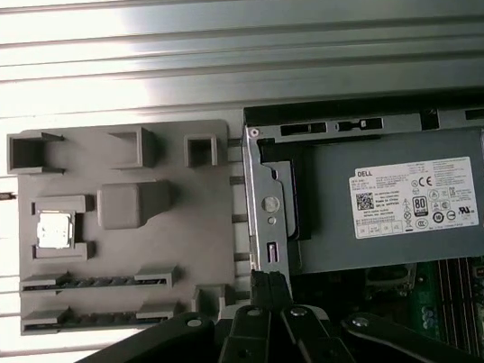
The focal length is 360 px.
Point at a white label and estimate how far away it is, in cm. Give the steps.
Location: (417, 196)
Endpoints: (352, 204), (474, 190)
Apparent size = √((474 - 352)² + (204 - 190)²) = 123 px
Real size ≈ 7.7 cm
Distance from the camera = focal length × real size / apparent size = 360 × 7.7 / 123 = 22.5 cm
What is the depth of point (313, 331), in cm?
10.0
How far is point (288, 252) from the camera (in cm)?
21.3
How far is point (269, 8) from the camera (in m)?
0.387
